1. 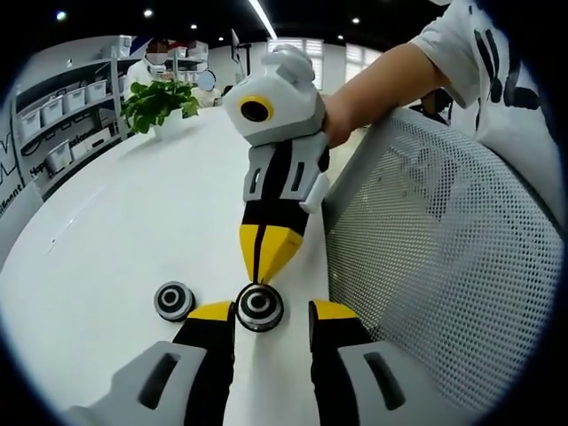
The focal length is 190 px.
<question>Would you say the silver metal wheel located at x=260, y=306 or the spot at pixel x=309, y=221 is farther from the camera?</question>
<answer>spot at pixel x=309, y=221</answer>
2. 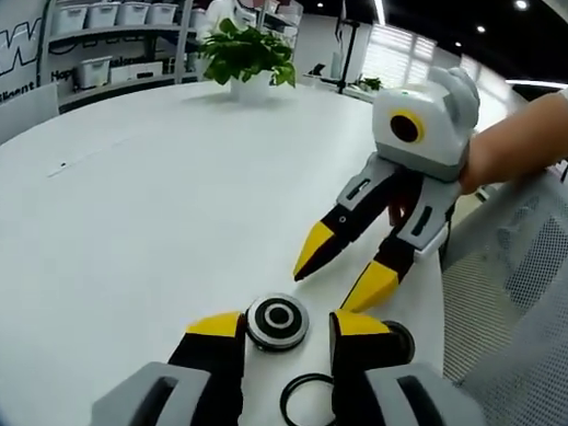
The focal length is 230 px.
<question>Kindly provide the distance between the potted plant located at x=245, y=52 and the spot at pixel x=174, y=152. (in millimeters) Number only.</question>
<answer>484</answer>
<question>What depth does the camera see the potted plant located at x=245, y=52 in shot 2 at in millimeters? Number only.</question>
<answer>607</answer>
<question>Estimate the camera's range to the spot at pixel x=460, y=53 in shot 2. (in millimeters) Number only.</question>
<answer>3024</answer>
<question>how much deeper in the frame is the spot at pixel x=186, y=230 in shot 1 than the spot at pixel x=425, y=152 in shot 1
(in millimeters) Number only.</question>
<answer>97</answer>
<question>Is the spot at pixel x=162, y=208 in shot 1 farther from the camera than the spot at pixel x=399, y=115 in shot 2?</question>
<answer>Yes</answer>
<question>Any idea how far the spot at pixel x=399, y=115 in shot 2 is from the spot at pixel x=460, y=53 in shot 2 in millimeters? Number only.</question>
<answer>5830</answer>
